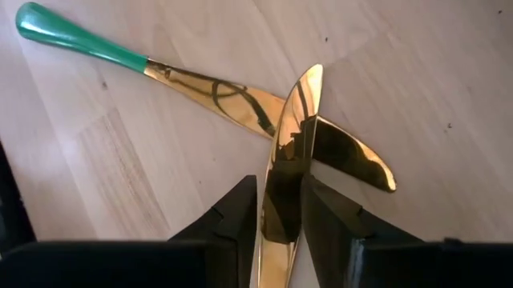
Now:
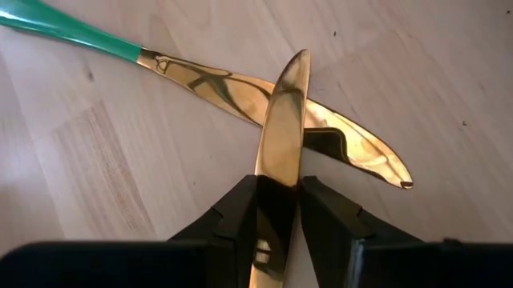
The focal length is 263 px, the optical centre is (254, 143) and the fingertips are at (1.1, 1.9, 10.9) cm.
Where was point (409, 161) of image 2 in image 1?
[394, 163]
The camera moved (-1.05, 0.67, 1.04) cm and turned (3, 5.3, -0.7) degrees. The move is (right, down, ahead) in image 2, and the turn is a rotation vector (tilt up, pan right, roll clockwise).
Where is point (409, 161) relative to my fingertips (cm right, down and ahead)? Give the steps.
In image 1: (394, 163)
Lens distortion: small
Without the rotation = (394, 163) rotated by (-3, -5.3, 0.7) degrees = (364, 177)
Disparity in x = 364 - 409 = -45 px
Pixels from centre = 364 - 254 = 110 px
Depth = (focal length * move right - pixels from centre * move ahead) / disparity = (263 * (-1.05) - 110 * 1.04) / (-45) = (-276.15 - 114.4) / (-45) = -390.55 / (-45) = 8.7 cm
Right of the camera = (x - centre x) * depth / focal length = (409 - 254) * 8.7 / 263 = 5.1 cm
Down from the camera = (y - centre y) * depth / focal length = (161 - 143) * 8.7 / 263 = 0.6 cm
From the fingertips = (right, down, depth) - fingertips = (5.1, 0.6, 8.7) - (1.1, 1.9, 10.9) = (4.0, -1.3, -2.2) cm
Would the fingertips close on that exact spot? no
